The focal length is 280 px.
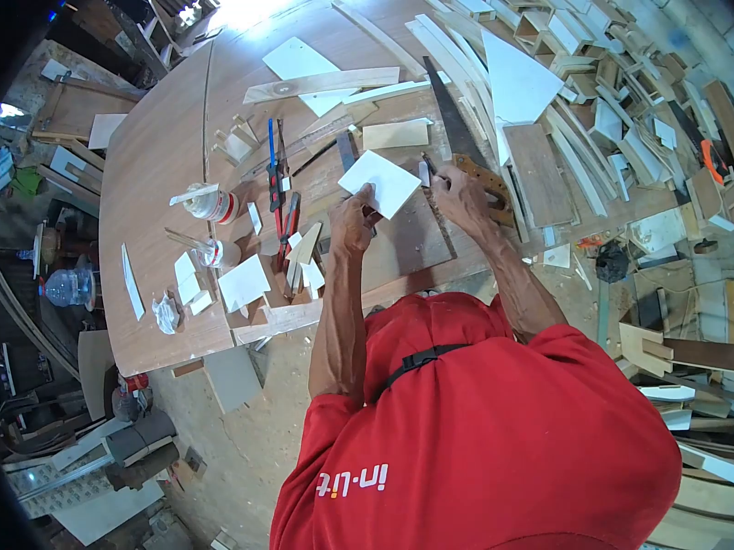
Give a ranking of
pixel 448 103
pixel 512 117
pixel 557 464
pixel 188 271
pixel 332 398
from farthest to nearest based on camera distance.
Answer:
pixel 188 271, pixel 448 103, pixel 512 117, pixel 332 398, pixel 557 464

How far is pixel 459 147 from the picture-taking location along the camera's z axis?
50.0 cm

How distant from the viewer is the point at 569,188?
0.47 meters

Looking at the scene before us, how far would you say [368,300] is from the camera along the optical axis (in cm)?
55.5

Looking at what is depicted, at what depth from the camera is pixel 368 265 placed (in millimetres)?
551

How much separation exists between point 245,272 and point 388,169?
34.5 cm

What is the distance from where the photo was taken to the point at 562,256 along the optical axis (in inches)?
43.26

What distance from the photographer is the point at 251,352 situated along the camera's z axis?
1.49 metres

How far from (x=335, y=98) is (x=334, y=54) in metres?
0.17

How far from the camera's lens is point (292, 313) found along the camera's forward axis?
59.5cm

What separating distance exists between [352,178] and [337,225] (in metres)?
0.12

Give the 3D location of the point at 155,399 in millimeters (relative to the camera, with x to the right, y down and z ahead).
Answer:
(-1836, 1018, 1727)

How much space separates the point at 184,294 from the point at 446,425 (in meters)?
0.69

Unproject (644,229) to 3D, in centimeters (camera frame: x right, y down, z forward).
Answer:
(66.2, -12.1, 42.5)

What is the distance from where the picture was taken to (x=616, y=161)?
40.9 cm

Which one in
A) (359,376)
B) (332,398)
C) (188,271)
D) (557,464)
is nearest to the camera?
(557,464)

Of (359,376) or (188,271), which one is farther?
(188,271)

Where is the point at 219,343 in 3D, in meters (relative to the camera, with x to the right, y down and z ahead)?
(-0.384, 0.170, 0.643)

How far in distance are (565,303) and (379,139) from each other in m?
1.21

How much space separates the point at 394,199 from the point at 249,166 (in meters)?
0.43

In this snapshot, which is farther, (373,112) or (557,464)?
(373,112)

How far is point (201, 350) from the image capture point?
26.31 inches

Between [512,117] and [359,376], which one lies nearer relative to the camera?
[359,376]
